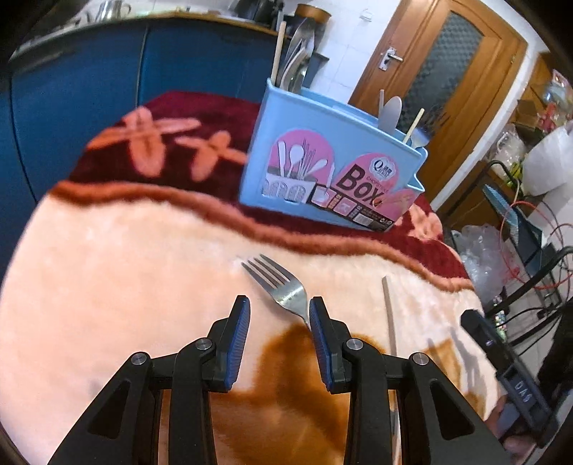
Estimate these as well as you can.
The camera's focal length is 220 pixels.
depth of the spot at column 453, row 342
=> 7 inches.
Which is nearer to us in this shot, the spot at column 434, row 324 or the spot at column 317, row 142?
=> The spot at column 317, row 142.
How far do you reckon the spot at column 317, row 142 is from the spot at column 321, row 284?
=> 4 inches.
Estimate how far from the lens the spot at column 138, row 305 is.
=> 4 inches.
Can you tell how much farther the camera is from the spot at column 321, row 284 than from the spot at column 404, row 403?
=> 5 inches.
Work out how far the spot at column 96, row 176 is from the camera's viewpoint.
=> 6 inches.
